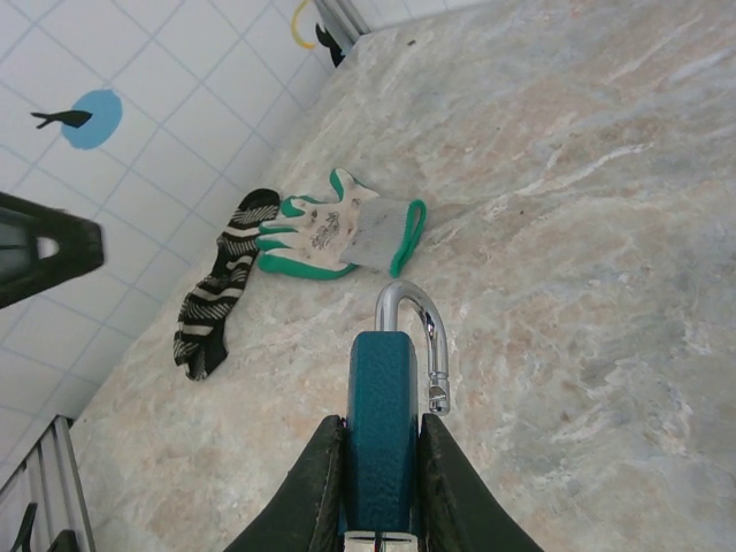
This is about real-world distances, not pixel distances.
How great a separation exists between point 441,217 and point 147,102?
456mm

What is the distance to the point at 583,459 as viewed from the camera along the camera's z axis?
22.6 cm

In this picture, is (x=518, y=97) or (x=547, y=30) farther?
(x=547, y=30)

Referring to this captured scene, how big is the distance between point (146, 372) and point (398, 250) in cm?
36.9

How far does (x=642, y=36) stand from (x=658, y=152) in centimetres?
13.0

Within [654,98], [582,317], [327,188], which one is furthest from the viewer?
[327,188]

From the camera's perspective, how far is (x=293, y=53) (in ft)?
2.31

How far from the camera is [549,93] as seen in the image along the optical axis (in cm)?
38.3

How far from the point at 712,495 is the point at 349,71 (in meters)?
0.64

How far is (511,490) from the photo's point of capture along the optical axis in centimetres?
23.8

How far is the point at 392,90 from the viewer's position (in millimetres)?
549

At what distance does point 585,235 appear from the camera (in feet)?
0.96

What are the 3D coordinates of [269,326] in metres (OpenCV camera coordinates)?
(-0.101, 0.049, 0.443)

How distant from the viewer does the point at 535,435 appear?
246mm

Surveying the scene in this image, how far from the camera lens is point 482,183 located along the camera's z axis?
37.3cm

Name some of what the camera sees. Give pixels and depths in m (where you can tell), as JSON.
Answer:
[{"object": "striped sock", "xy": [216, 301], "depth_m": 0.496}, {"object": "shackle", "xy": [411, 316]}, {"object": "green-and-white glove", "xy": [334, 236], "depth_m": 0.432}, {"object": "blue padlock", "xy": [383, 385], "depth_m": 0.083}]

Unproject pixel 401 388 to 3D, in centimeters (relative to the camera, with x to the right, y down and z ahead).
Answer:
(0.5, 2.0, 8.2)

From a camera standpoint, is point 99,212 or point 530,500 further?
point 99,212
